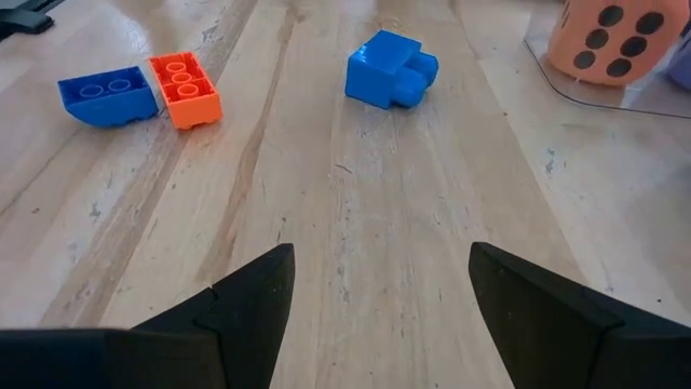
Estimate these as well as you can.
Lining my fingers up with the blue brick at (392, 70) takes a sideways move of 22 mm right.
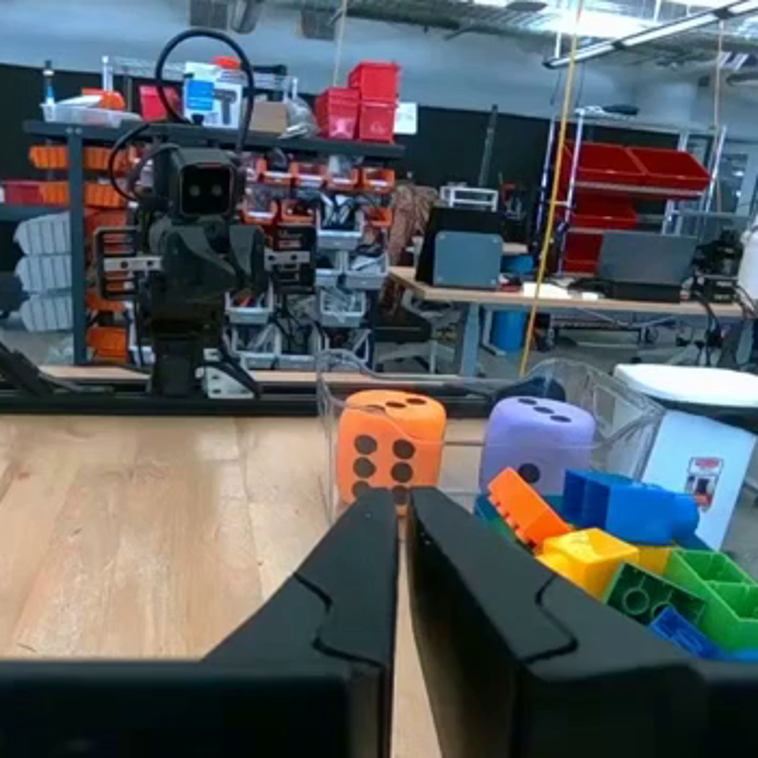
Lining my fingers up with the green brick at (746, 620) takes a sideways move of 181 mm right.
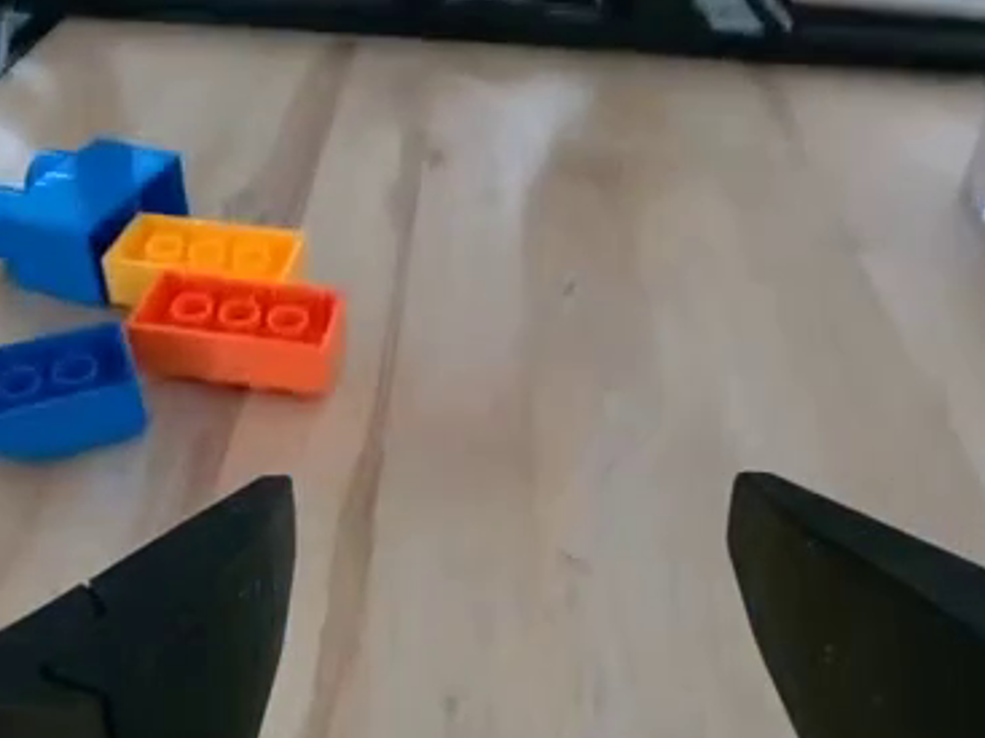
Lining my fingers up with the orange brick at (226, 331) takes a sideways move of 74 mm left.
